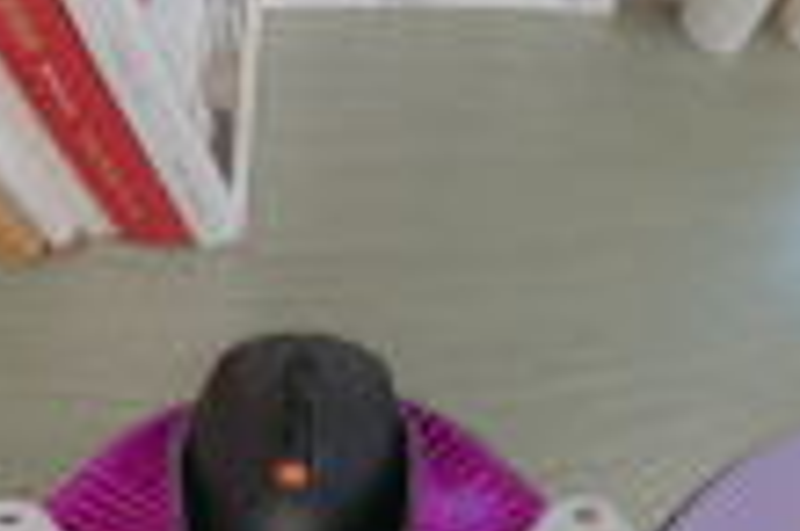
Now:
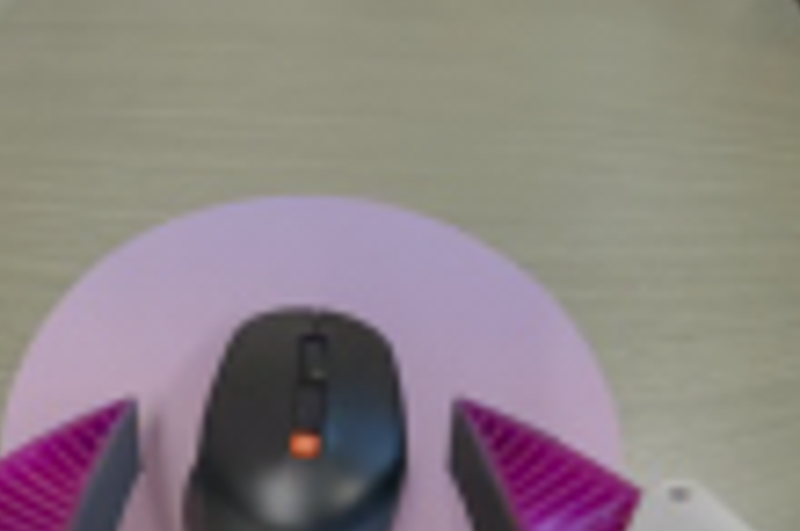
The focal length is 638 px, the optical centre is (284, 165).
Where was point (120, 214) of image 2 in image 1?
out of view
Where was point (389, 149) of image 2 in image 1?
out of view
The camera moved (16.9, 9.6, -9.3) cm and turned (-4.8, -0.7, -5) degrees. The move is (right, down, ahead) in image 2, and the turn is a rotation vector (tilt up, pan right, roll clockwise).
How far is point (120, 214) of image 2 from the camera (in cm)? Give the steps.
Same point in image 1: out of view, so can't triangulate
Depth ~ 26.8 cm
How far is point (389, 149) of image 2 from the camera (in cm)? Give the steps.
Same point in image 1: out of view, so can't triangulate
Depth ~ 29.1 cm
